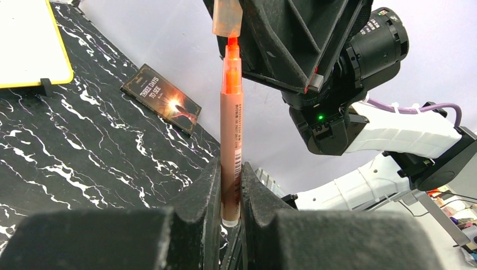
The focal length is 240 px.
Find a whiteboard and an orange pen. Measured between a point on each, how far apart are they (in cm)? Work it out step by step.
Whiteboard: pixel (34, 55), depth ≈ 39.6 cm
Orange pen: pixel (232, 92), depth ≈ 10.8 cm
Difference in the image plane ≈ 34.9 cm
Depth difference = 39.6 - 10.8 = 28.8 cm
Total distance = √(difference in the image plane² + depth difference²) = √(34.9² + 28.8²) = 45.2 cm
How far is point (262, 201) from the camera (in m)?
0.085
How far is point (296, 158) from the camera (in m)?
0.755
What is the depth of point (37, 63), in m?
0.400
